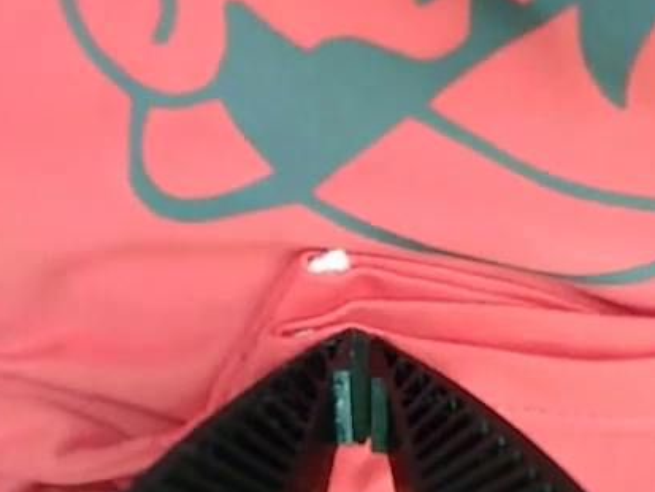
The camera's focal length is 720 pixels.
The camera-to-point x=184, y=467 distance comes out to 95 mm.
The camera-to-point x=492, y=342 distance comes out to 127 mm.
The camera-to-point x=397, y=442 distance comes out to 104 mm.
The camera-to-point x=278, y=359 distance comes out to 128 mm.
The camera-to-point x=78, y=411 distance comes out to 133 mm.
